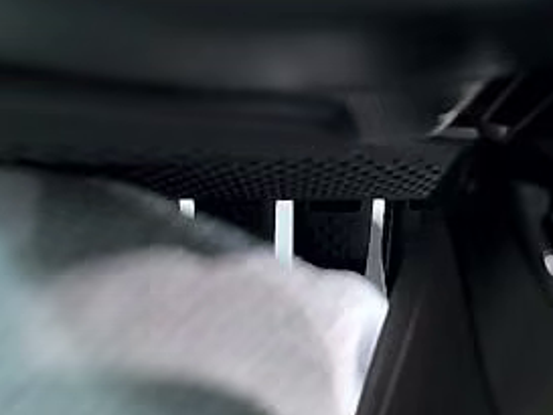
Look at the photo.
the point at <501, 389> camera range: 5.9 cm
direct distance the point at <499, 369>–the point at <75, 25>: 5.0 cm
distance camera to the point at <408, 355>: 7.0 cm
viewer distance to the point at <377, 130>: 6.6 cm
the point at <94, 51> observed depth: 5.6 cm
the point at <499, 369> range from camera: 5.9 cm
true distance the point at <408, 355> to the point at <288, 156>: 2.8 cm
